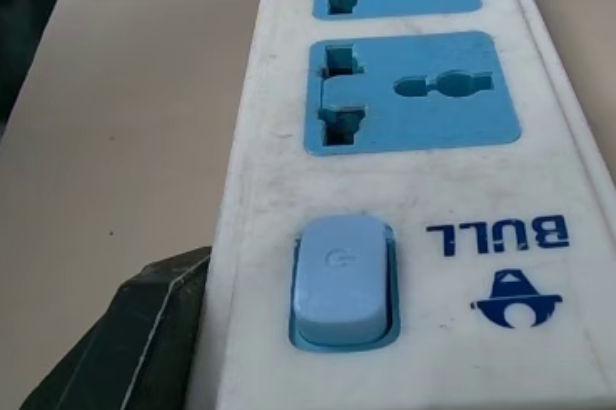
<question>Between the power strip and the image centre, which has the smaller pixel x-coordinate, the centre or the object?
Options: the centre | the object</question>
<answer>the centre</answer>
<question>Splitting the image down the middle, would the left piece hold more or less of the power strip than the right piece?
Options: less | more</question>
<answer>less</answer>
